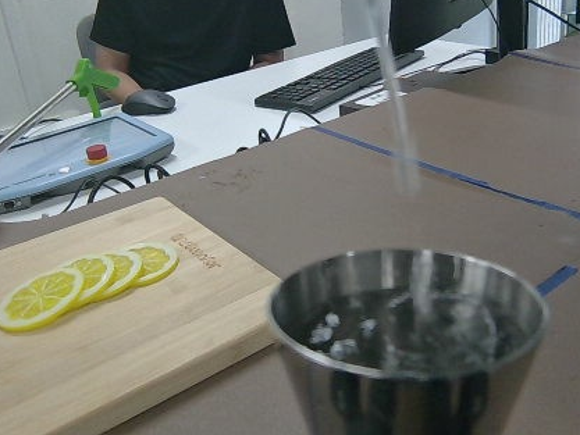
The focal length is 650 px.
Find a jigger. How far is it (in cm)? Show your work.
Location: (409, 392)
Endpoints: (290, 375), (526, 375)
Apparent size = 526 − 290 = 236 px
Physical size ≈ 3.9 cm
Depth = focal length × physical size / apparent size = 650 × 3.9 / 236 = 10.7 cm
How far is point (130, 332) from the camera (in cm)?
40.2
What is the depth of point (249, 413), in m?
0.355
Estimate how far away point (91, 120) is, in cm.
112.8
